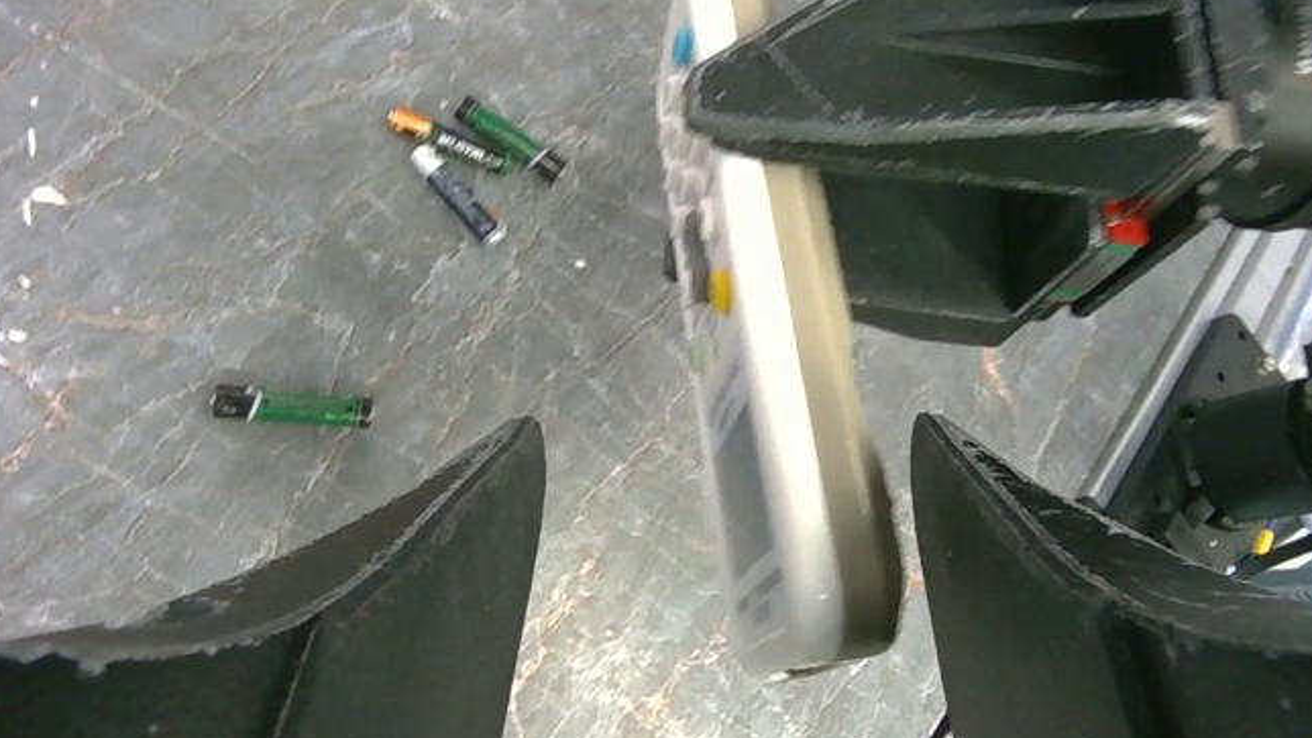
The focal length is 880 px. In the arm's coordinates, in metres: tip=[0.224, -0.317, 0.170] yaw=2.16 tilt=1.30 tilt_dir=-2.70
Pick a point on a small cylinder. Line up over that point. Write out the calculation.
Small cylinder: at (245, 402)
Where the gripper would land: (726, 438)
Error right in the image: about -0.081 m
Error up in the image: about 0.037 m
Image right, in the arm's axes = (cos(yaw), sin(yaw)) = (cos(2.16), sin(2.16)) = (-0.556, 0.831)
Image up, in the arm's axes = (-sin(yaw), cos(yaw)) = (-0.831, -0.556)
Move = error right * image right + error up * image up = -0.081 * (-0.556, 0.831) + 0.037 * (-0.831, -0.556) = (0.014, -0.088) m
Goal = tip + move = (0.224, -0.317) + (0.014, -0.088) = (0.238, -0.405) m
Distance to move = sqrt(0.014^2 + (-0.088)^2) = 0.089 m
Lined up before moving (within 0.02 m)? 0.089 >= 0.02, so no
